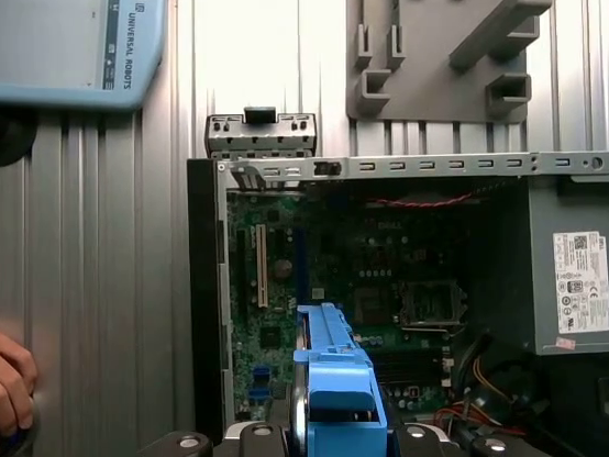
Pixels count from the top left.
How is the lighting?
Bright glare on the metal surface, dark inside the case
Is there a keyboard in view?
No, there isn't a keyboard in view.
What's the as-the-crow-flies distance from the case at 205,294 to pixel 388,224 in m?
0.237
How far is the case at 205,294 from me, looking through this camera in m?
0.302
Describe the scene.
An open desktop computer case lies on a ribbed metal surface, with its green motherboard and a labelled power supply visible inside. A gripper at the bottom holds a bright blue plastic part over the case. Grey fixtures sit above the case, a light blue Universal Robots device is at the top left, and part of a hand shows at the left edge.
